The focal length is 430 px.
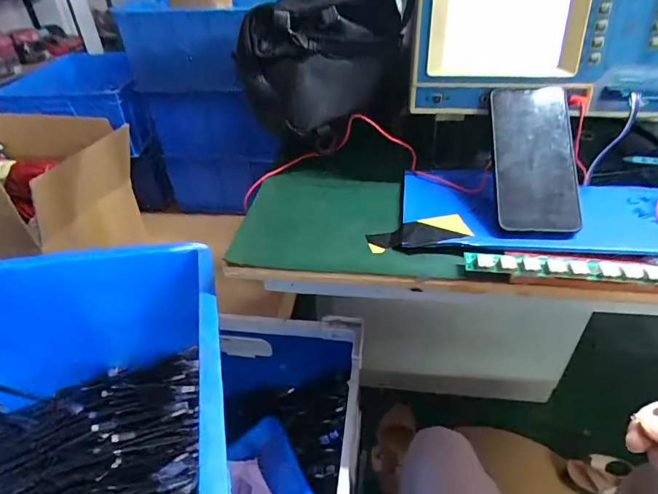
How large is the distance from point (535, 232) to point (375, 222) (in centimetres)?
15.8

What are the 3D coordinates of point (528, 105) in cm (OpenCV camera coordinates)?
(21.1, -15.0, 44.9)

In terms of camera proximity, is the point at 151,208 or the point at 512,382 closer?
the point at 512,382

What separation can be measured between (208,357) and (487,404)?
84.6cm

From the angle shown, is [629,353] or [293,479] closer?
[293,479]

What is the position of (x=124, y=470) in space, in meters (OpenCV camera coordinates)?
(-0.225, 0.245, 0.468)

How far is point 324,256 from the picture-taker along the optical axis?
0.414 meters

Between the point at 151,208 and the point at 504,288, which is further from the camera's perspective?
the point at 151,208

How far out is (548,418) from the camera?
965 mm

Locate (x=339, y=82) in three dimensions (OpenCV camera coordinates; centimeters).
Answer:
(1.4, -22.3, 57.8)

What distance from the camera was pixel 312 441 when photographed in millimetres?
647

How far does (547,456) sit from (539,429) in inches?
2.16

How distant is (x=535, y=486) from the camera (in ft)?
2.931

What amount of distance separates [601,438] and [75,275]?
41.42 inches

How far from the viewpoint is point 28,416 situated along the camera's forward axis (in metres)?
0.504

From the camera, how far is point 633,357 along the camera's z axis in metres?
0.937

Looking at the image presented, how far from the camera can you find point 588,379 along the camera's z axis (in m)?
0.967

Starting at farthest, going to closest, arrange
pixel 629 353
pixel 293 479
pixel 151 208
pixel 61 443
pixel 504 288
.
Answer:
pixel 151 208 > pixel 629 353 > pixel 293 479 > pixel 61 443 > pixel 504 288

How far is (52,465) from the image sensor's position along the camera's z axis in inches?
18.33

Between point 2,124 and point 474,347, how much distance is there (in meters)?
1.439

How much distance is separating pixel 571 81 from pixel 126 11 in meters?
1.357

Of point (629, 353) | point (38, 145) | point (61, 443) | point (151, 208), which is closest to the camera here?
point (61, 443)

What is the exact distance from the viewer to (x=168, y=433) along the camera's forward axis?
0.500 metres
